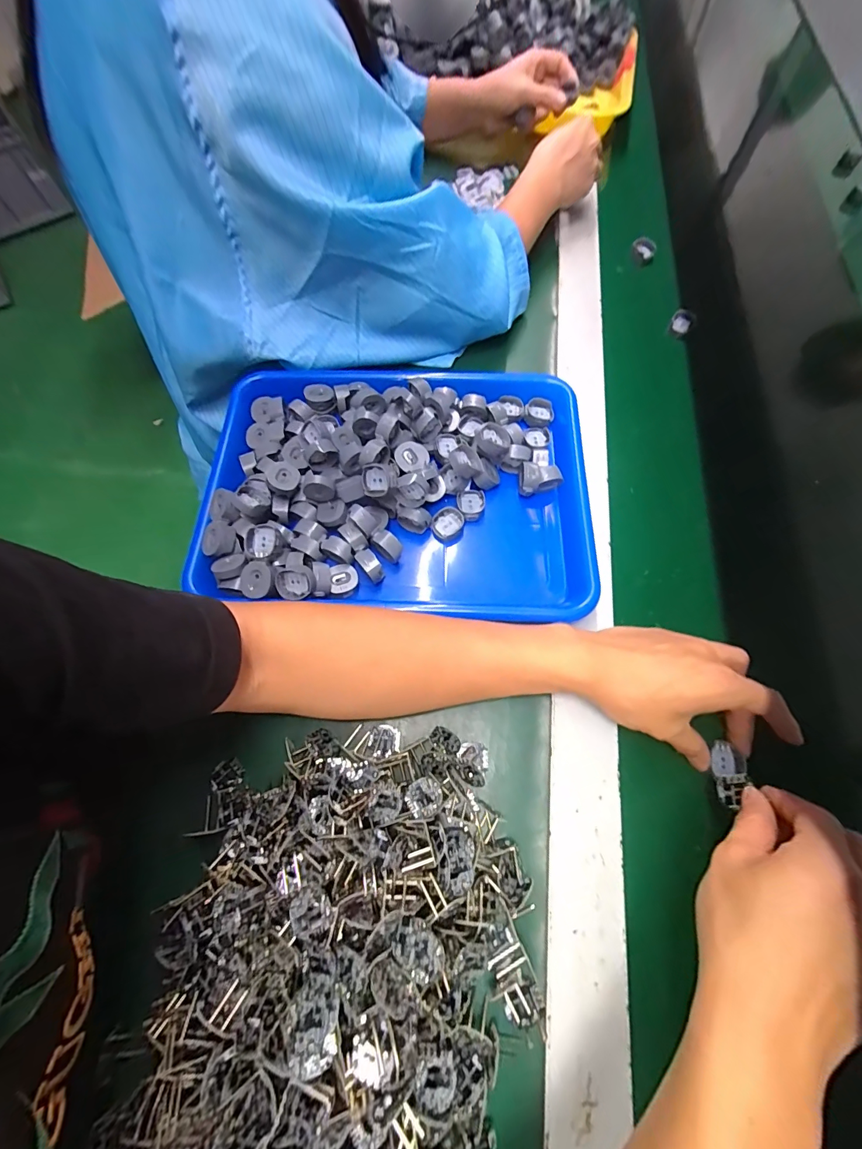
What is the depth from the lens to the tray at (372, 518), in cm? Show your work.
Opposite edges: (198, 511), (592, 521)
True size parallel to the image plane ≈ 35.2 cm
Apparent size = sqrt((592 - 198)^2 + (521 - 511)^2) = 394 px
Focal length ≈ 420 px
Distance from the camera = focal length * true size / apparent size = 420 * 35.2 / 394 = 37.5 cm
